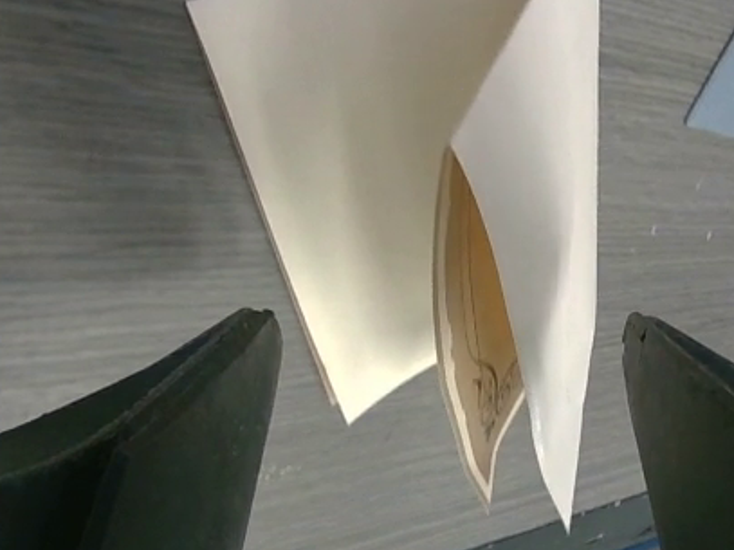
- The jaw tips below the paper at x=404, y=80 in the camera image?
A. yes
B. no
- A
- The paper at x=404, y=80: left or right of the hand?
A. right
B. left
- B
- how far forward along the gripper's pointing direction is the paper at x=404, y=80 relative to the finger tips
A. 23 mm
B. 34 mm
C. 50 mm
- C
